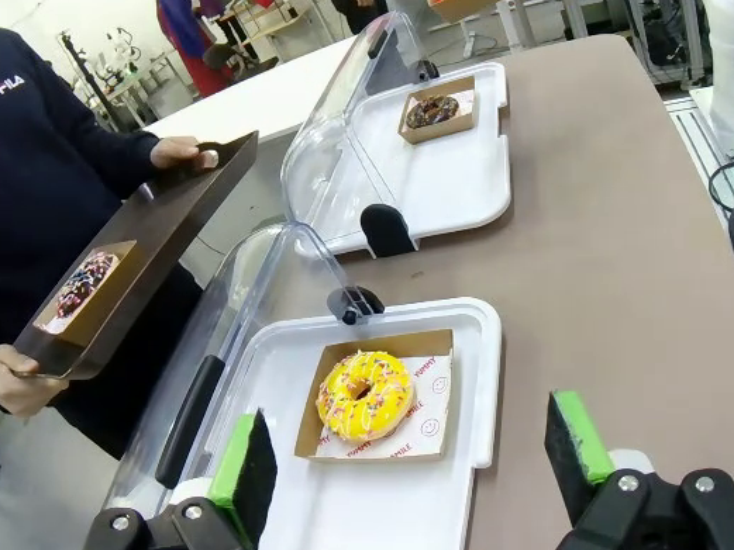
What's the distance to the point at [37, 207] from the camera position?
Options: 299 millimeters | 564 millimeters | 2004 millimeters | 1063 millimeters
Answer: 564 millimeters
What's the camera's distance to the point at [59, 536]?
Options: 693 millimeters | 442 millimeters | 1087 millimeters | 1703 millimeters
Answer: 1703 millimeters
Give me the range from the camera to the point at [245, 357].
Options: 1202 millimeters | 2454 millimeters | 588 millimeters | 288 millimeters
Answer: 588 millimeters
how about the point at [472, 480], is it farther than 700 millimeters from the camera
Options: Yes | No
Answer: No
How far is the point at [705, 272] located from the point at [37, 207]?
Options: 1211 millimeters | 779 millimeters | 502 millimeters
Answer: 779 millimeters
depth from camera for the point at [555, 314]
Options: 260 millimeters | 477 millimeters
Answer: 477 millimeters
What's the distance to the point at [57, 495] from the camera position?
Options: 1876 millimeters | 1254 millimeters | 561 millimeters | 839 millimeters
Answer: 1876 millimeters
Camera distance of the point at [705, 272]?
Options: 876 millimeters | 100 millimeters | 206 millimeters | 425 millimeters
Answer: 425 millimeters
